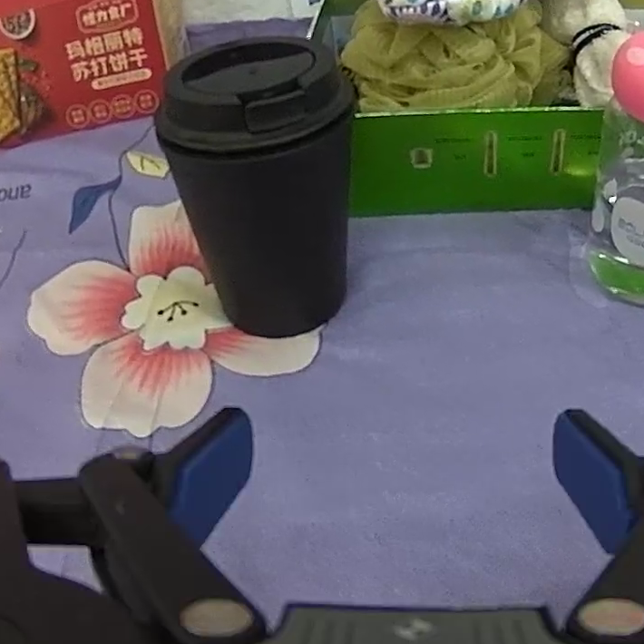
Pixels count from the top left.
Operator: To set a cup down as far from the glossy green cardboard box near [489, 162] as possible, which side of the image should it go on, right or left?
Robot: left
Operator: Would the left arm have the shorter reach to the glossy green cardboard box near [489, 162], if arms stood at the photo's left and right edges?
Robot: no
